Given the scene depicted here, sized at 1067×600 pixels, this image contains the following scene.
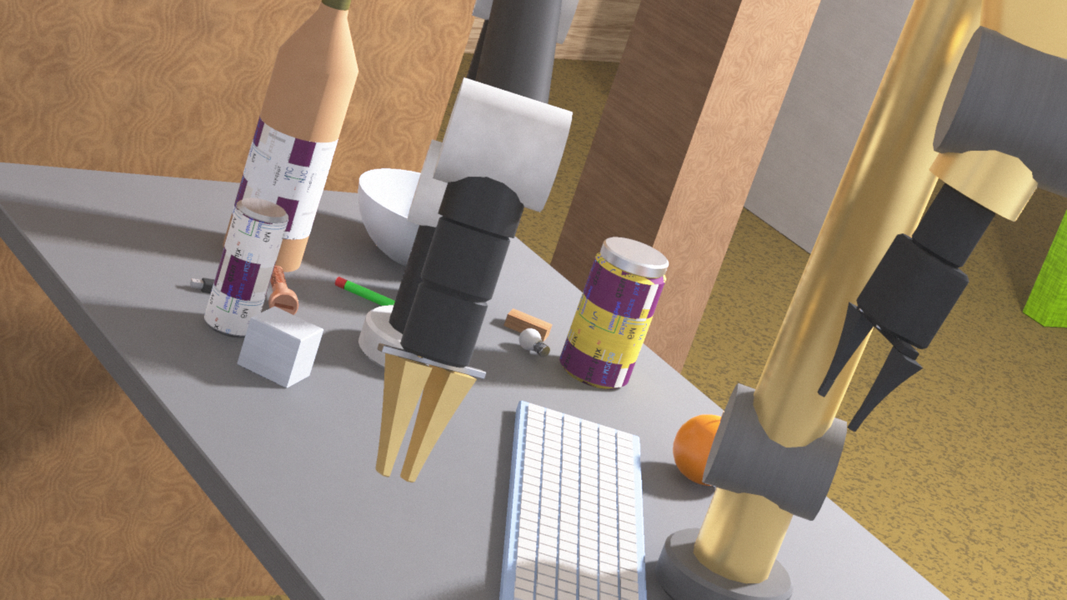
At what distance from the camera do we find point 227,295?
2.135 meters

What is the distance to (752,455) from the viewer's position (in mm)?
1874

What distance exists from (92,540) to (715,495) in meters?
1.229

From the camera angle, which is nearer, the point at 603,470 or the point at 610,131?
the point at 603,470

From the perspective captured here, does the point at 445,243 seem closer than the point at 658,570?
Yes

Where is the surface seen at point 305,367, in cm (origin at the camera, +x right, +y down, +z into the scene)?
(-22.3, 6.6, 210.6)

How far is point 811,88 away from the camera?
554.0 cm

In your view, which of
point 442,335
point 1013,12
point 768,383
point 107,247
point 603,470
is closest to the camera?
point 1013,12

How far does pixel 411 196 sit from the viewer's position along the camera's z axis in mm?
2583

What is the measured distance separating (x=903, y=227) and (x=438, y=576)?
1.605ft

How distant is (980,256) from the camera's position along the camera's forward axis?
6.033 meters

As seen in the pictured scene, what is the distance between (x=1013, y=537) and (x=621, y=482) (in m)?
2.297

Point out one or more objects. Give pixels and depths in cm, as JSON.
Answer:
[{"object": "keyboard", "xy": [573, 511], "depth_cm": 199.4}, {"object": "bolt", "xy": [282, 292], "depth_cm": 222.4}]

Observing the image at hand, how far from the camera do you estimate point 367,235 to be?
254.8 centimetres

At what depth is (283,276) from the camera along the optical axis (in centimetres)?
228.7

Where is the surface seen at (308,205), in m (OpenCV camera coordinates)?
(-0.244, -0.103, 2.335)

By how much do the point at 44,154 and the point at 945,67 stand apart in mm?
1270

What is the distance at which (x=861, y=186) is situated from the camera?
1.760 m
